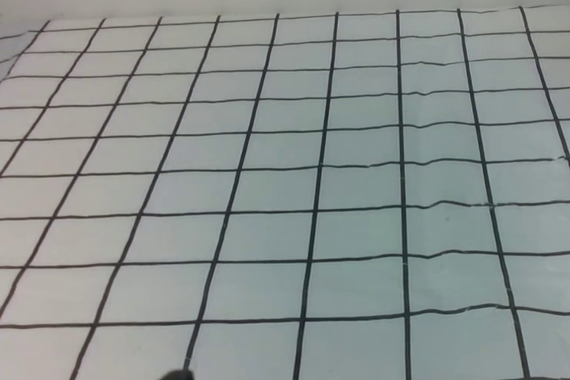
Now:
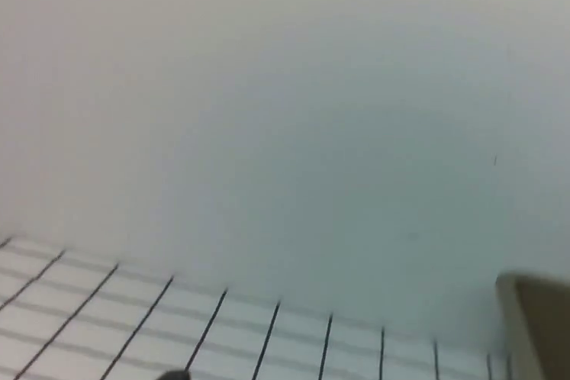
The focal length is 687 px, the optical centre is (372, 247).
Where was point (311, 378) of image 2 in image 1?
[390, 75]
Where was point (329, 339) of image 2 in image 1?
[400, 33]
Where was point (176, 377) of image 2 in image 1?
on the gripper
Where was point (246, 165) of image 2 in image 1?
out of view
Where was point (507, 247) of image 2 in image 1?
out of view
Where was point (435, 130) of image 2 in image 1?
out of view
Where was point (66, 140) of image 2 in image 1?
out of view
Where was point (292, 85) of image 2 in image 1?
out of view
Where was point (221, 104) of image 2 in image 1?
out of view
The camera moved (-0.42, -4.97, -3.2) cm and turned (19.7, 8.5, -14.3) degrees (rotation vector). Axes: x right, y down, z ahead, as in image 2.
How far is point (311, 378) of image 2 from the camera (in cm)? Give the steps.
Same point in image 1: (390, 75)
Lens distortion: small
Without the rotation = (390, 75) rotated by (-19.7, -8.5, 14.3) degrees = (300, 310)
Parallax in y = 310 − 378 = -68 px
Pixels from centre = 310 − 247 = 63 px
Depth = (focal length × move down − pixels from centre × move ahead) ÷ parallax = (687 × (-4.97) − 63 × (-3.2)) ÷ (-68) = (-3414.39 − (-201.6)) ÷ (-68) = -3212.79 ÷ (-68) = 47.2 cm
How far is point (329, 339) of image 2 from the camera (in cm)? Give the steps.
Same point in image 1: (400, 33)
Lens distortion: small
Without the rotation = (400, 33) rotated by (-19.7, -8.5, 14.3) degrees = (320, 274)
Parallax in y = 274 − 339 = -65 px
Pixels from centre = 274 − 247 = 27 px
Depth = (focal length × move down − pixels from centre × move ahead) ÷ parallax = (687 × (-4.97) − 27 × (-3.2)) ÷ (-65) = (-3414.39 − (-86.4)) ÷ (-65) = -3327.99 ÷ (-65) = 51.2 cm
